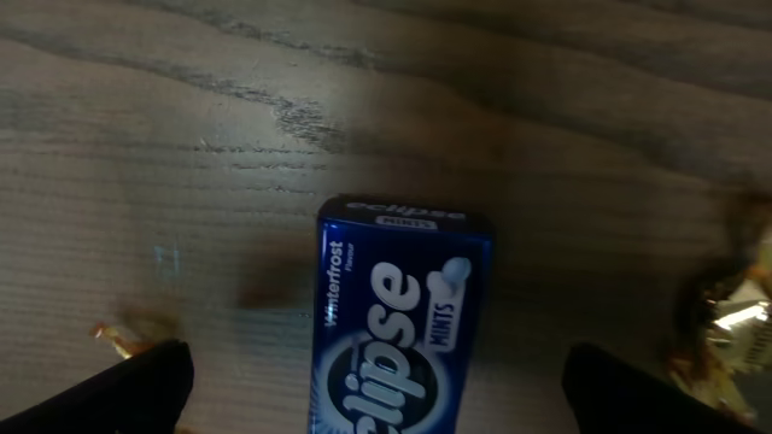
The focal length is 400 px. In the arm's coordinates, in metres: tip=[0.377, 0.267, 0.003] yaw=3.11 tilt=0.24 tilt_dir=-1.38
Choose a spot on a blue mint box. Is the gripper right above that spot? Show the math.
Blue mint box: pixel (401, 318)
Where the gripper would land: (384, 341)
Error right in the image ≈ 0.004 m
Error up in the image ≈ 0.011 m
Image right, in the arm's axes = (cos(yaw), sin(yaw)) = (cos(3.11), sin(3.11)) = (-1.000, 0.032)
Image up, in the arm's axes = (-sin(yaw), cos(yaw)) = (-0.032, -1.000)
Move = error right × image right + error up × image up = 0.004 × (-1.000, 0.032) + 0.011 × (-0.032, -1.000) = (-0.004, -0.011) m
New position = tip + move = (0.377, 0.267) + (-0.004, -0.011) = (0.373, 0.256) m
Distance to move = √((-0.004)² + (-0.011)²) = 0.012 m
Lined up (within 0.02 m)? 0.012 < 0.02, so yes
